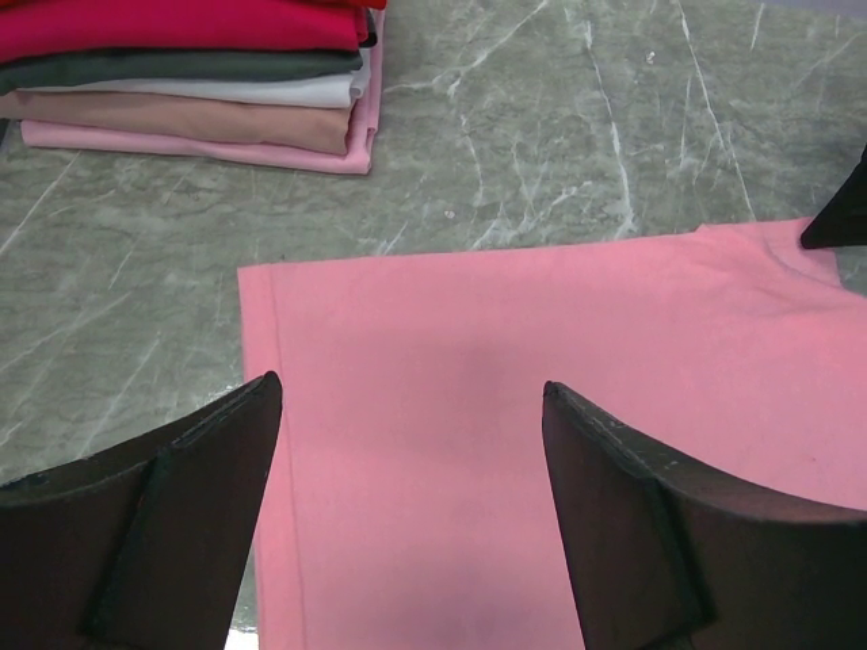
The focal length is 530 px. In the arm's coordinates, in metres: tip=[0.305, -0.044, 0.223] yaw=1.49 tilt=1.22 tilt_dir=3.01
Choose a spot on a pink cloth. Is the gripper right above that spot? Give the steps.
Pink cloth: pixel (408, 534)
Where the gripper would land: (378, 461)
Gap right in the image: about 0.021 m
Gap up in the image: about -0.044 m
Image right, in the arm's axes = (cos(yaw), sin(yaw)) = (cos(1.49), sin(1.49)) = (0.081, 0.997)
Image up, in the arm's axes = (-sin(yaw), cos(yaw)) = (-0.997, 0.081)
Move = gap right * image right + gap up * image up = 0.021 * (0.081, 0.997) + (-0.044) * (-0.997, 0.081) = (0.046, 0.017) m
New position = tip + move = (0.305, -0.044) + (0.046, 0.017) = (0.351, -0.027) m
Length of the move = sqrt(0.046^2 + 0.017^2) = 0.049 m
Lined up (within 0.02 m)? 0.049 >= 0.02, so no
